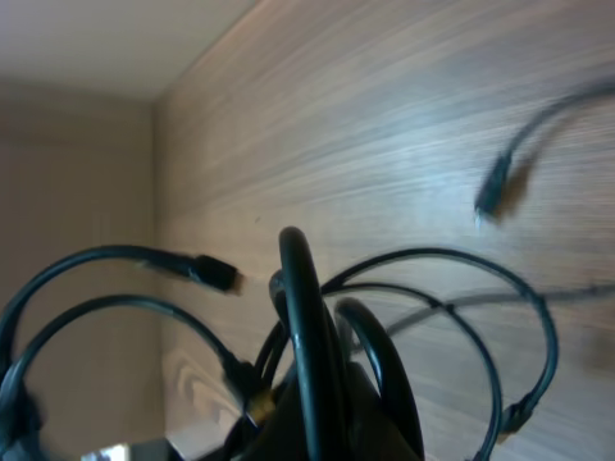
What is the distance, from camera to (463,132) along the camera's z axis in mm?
314

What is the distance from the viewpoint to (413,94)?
1.156 ft

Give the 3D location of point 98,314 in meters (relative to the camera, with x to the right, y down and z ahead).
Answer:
(-0.448, 0.180, 0.916)

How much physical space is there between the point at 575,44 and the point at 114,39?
67.1cm

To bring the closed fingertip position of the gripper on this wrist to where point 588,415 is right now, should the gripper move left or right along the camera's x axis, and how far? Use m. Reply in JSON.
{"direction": "right", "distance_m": 0.169}

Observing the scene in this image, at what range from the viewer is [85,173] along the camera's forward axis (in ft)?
2.98

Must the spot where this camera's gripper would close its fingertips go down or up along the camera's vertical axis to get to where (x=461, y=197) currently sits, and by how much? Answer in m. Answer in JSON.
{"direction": "up", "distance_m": 0.060}

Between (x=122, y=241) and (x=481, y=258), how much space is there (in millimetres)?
839

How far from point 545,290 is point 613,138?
102 millimetres

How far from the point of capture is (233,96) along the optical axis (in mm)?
639

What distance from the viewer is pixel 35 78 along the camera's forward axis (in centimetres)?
83.4

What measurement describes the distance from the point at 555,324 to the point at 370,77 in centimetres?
26.8

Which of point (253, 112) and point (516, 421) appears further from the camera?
point (253, 112)

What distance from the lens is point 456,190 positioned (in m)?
0.32

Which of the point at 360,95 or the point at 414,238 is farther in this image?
the point at 360,95

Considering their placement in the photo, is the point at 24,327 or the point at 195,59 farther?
the point at 24,327

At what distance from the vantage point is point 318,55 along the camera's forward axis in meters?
0.46

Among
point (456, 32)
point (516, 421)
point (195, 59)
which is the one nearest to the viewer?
point (516, 421)

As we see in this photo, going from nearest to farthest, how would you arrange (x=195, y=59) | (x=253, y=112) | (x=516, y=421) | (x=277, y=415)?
(x=277, y=415)
(x=516, y=421)
(x=253, y=112)
(x=195, y=59)

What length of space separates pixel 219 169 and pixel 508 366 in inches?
20.84

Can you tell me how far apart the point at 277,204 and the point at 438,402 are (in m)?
0.31

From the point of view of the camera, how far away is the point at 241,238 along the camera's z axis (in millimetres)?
633

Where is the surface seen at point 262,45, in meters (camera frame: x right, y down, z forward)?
(-0.061, -0.250, 0.564)

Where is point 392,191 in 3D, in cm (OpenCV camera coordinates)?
(7.8, -3.6, 37.6)

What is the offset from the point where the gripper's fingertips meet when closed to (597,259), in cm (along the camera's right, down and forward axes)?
(17.0, -1.7, 14.5)

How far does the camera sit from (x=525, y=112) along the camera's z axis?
273mm

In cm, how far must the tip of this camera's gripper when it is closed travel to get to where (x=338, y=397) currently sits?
2.7
